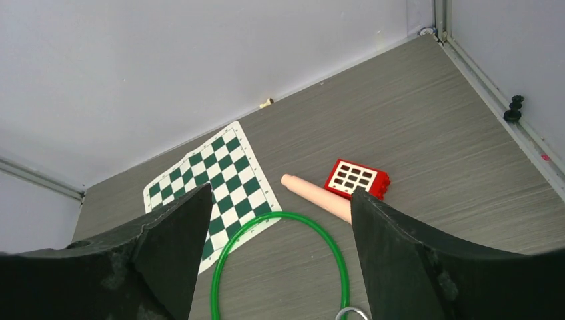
### Straight-line distance, gripper fingertips to the beige cylinder at pixel 336,205? Use a full sentence.
Measured from the fingertips, the beige cylinder at pixel 336,205 is 14.6 inches away.

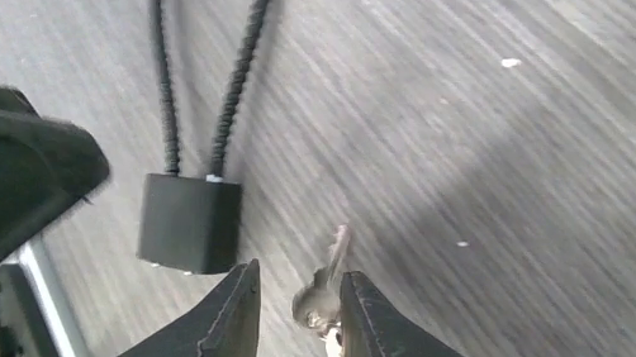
### Straight-line distance, gripper fingertips to the small black lock at pixel 193,208? Use a full sentence.
Measured from the fingertips, the small black lock at pixel 193,208 is 2.0 inches away.

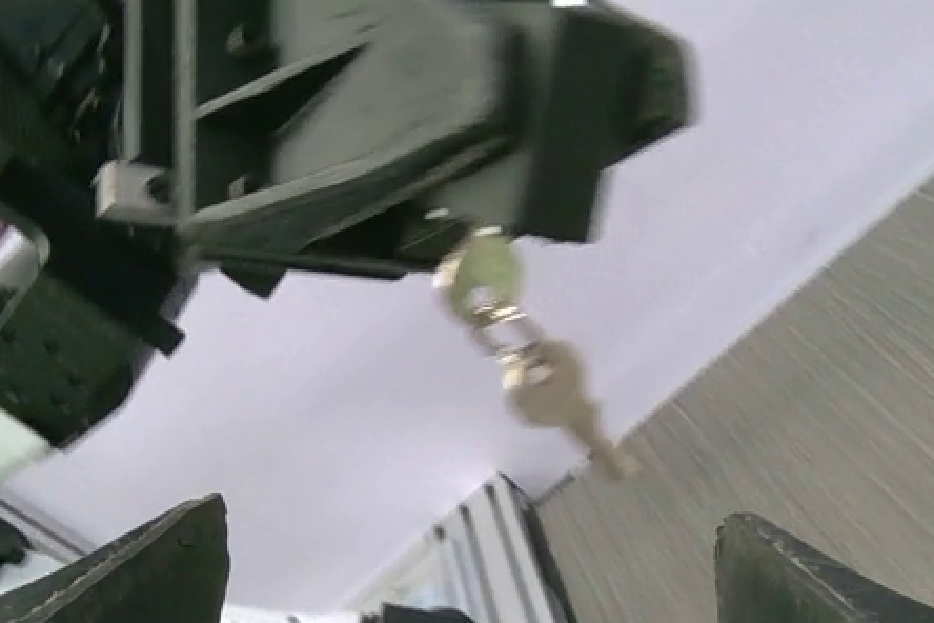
### Straight-line distance, gripper fingertips to the silver key at pixel 478,278? Use a full sentence.
Measured from the fingertips, the silver key at pixel 478,278 is 1.6 inches away.

